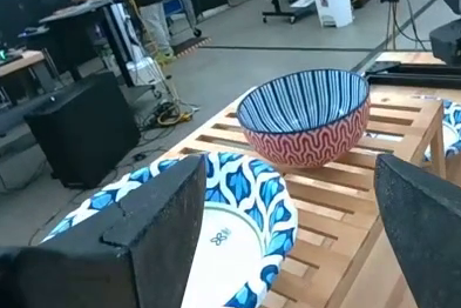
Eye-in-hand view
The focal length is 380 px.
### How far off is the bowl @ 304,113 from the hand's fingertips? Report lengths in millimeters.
Around 286 mm

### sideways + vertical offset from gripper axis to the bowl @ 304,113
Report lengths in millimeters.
38 mm to the right, 88 mm down

